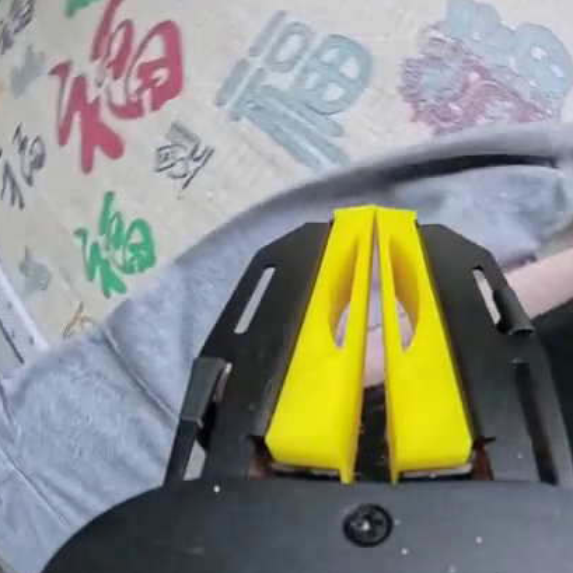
**Question:** Point (498, 58) — depth? Answer in a sentence.
**Answer:** The depth is 11.2 in.

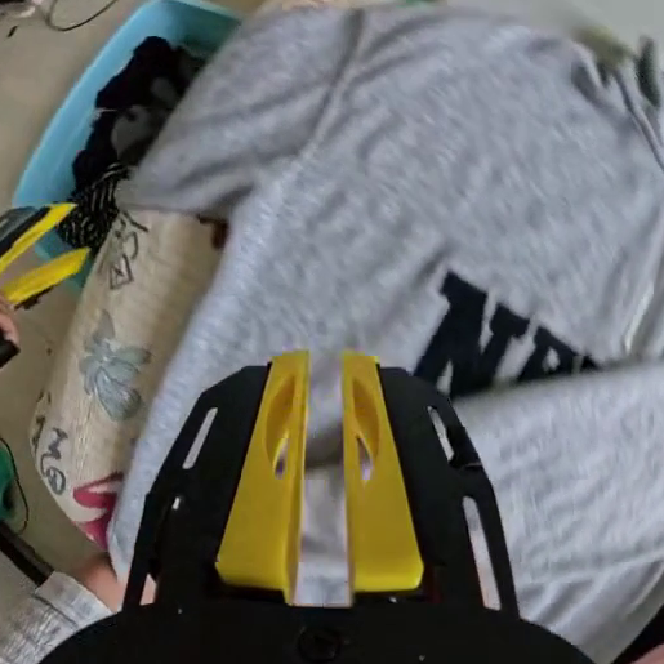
**Question:** Point (320, 222) — depth? Answer in a sentence.
**Answer:** The depth is 9.3 in.

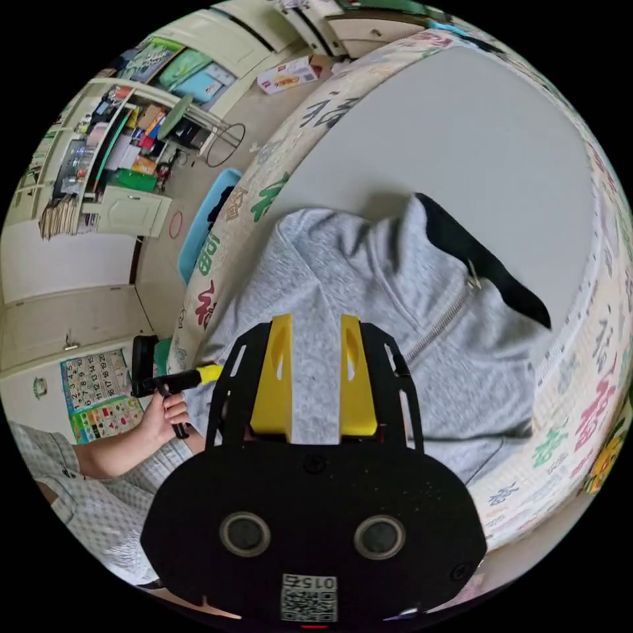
**Question:** Point (259, 276) — depth? Answer in a sentence.
**Answer:** The depth is 9.0 in.

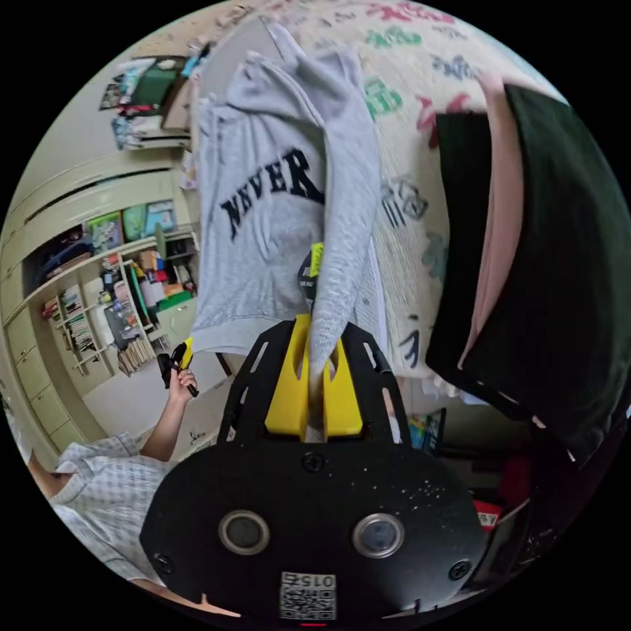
**Question:** Point (373, 473) — depth? Answer in a sentence.
**Answer:** The depth is 1.6 in.

